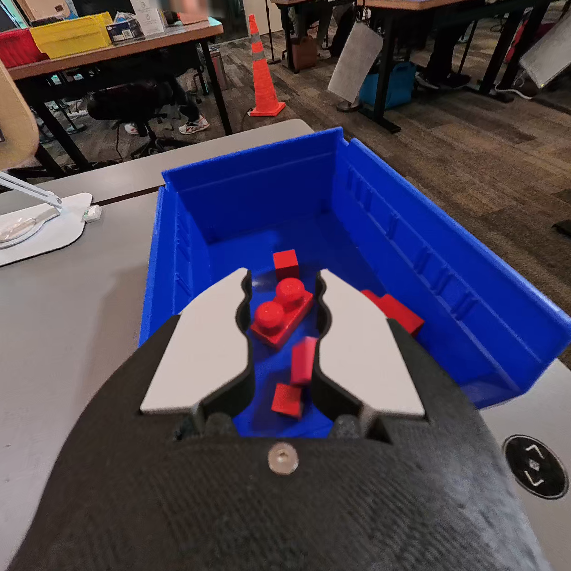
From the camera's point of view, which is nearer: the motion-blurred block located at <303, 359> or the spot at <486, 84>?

The motion-blurred block located at <303, 359>.

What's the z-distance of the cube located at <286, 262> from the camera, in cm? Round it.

27 cm.

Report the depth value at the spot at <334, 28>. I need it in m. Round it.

4.39 m.

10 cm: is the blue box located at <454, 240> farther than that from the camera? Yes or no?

Yes.

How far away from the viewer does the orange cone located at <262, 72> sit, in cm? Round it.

234 cm.

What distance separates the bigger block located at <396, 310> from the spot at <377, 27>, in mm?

2616 mm.

